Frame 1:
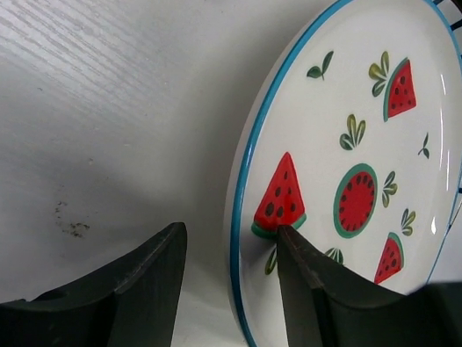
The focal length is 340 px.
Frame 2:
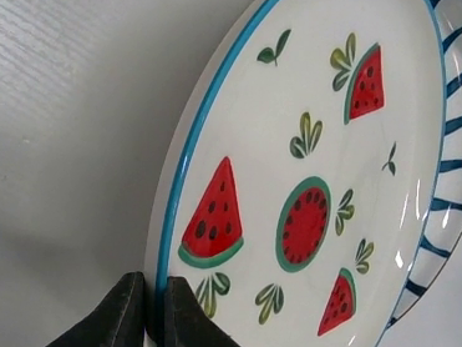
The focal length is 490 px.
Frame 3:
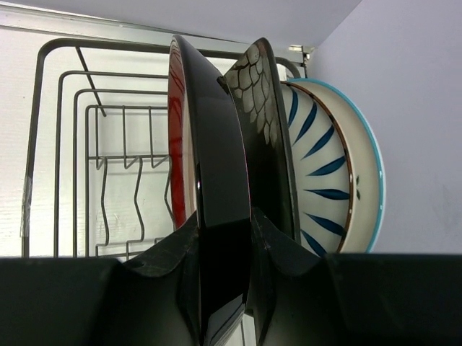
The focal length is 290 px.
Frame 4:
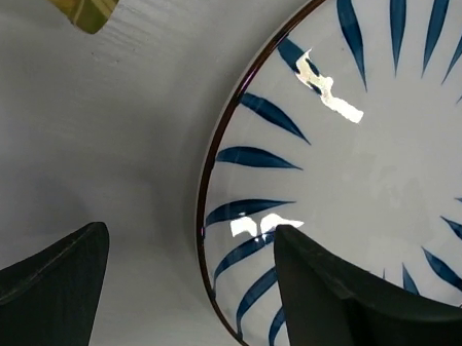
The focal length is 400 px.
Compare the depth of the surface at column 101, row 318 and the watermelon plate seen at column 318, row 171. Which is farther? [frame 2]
The watermelon plate seen at column 318, row 171 is the farther one.
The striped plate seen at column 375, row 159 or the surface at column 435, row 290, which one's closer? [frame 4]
The striped plate seen at column 375, row 159 is closest.
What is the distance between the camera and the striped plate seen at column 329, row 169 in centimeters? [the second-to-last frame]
22.0 centimetres from the camera.
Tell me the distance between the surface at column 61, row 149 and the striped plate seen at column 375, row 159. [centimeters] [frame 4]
About 14.0 centimetres apart.
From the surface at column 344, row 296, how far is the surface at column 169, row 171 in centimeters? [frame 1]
Just about 9.6 centimetres.
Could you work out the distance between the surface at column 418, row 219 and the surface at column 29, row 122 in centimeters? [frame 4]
It comes to 19.7 centimetres.
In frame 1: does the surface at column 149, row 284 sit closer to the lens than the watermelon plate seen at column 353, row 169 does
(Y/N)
Y.
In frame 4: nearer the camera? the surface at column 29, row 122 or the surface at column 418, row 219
The surface at column 29, row 122 is closer to the camera.
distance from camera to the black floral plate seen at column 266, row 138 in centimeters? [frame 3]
19.5 centimetres from the camera.
